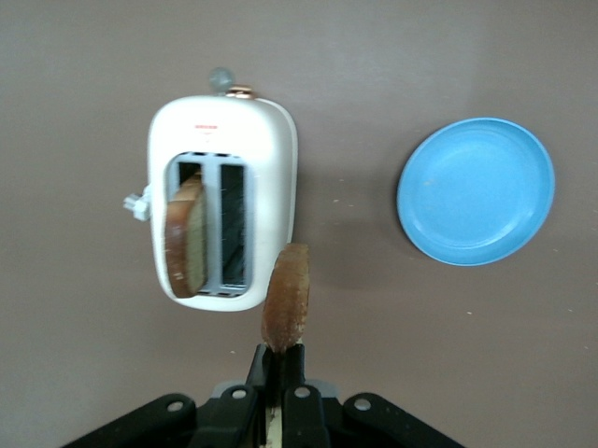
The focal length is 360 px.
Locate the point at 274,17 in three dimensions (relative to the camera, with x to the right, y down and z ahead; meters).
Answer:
(-0.034, -0.260, 0.443)

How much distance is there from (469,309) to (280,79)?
0.430 metres

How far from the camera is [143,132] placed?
496 mm

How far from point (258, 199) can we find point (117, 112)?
0.929 ft

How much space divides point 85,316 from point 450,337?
23.30 inches

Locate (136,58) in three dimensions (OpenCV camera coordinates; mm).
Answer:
(-215, -221, 467)

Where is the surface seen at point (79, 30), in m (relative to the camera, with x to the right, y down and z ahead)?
(-0.285, -0.254, 0.461)

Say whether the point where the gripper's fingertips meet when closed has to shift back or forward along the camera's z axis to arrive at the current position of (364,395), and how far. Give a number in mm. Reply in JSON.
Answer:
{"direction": "back", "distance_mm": 52}

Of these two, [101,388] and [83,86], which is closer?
[83,86]

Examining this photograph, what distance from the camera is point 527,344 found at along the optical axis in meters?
0.559

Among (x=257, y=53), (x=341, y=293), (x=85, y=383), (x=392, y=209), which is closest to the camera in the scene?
(x=257, y=53)

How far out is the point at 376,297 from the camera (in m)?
0.550

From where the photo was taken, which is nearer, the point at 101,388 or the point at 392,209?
the point at 392,209

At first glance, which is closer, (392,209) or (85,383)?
(392,209)

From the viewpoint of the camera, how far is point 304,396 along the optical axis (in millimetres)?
116

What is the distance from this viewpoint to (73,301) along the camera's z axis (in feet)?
1.922

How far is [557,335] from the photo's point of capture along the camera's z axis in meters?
0.551

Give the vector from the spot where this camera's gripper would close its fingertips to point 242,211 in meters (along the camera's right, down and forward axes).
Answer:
(-0.052, -0.080, 0.214)

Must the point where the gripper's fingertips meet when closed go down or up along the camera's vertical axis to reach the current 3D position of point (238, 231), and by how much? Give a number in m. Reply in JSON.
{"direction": "up", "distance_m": 0.058}

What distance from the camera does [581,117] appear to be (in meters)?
0.456

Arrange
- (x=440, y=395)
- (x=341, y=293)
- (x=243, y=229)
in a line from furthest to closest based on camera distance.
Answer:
1. (x=440, y=395)
2. (x=341, y=293)
3. (x=243, y=229)

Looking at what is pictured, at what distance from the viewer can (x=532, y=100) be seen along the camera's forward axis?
1.490 feet

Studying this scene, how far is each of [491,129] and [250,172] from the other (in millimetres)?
315

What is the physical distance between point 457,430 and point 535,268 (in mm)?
314

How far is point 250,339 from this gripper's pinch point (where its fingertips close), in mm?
445

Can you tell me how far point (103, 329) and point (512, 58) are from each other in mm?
719

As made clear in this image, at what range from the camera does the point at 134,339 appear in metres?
0.602
